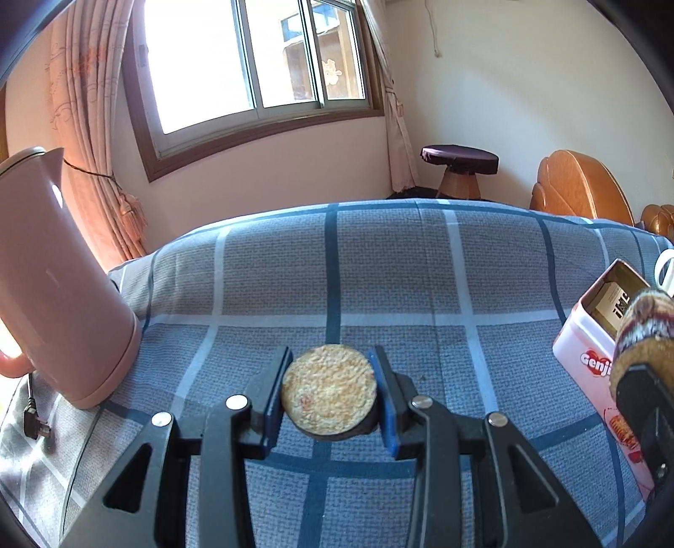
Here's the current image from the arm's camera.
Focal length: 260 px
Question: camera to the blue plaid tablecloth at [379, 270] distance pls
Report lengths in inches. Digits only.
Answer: 7.9

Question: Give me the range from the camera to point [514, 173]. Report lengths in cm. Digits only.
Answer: 164.9

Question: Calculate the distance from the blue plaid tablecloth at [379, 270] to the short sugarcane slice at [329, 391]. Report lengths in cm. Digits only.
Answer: 13.1

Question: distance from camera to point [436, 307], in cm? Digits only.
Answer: 18.5

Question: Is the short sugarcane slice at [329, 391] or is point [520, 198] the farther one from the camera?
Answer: point [520, 198]

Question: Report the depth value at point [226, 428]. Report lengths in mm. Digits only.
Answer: 64

